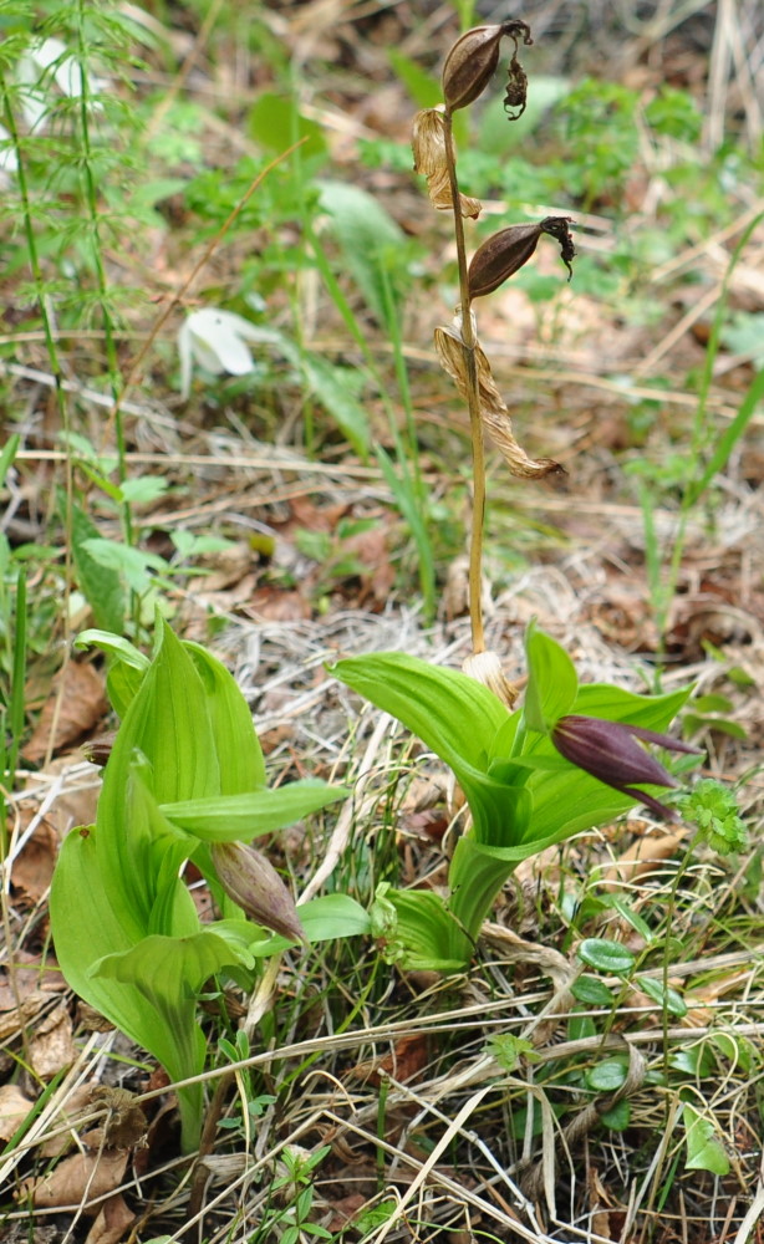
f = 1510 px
In this image, the depth of the green pleated leaf near (x=439, y=722) is roughly 505 mm.
Along the camera's viewing axis, the dried orchid stem near (x=474, y=411) is 533 mm out.
The camera depth at pixel (x=614, y=1060) is 548 mm.
The camera is separated from the dried seed capsule near (x=515, y=253) by 501 mm.
The dried orchid stem near (x=474, y=411) and the orchid leaf rosette near (x=154, y=841) are 187 mm apart.
Measured in 3D, the distance from pixel (x=474, y=705) to the dried seed capsule near (x=515, y=253) is 152 mm.
The distance between the camera and the orchid leaf rosette near (x=154, y=841) comes out to 475 mm.
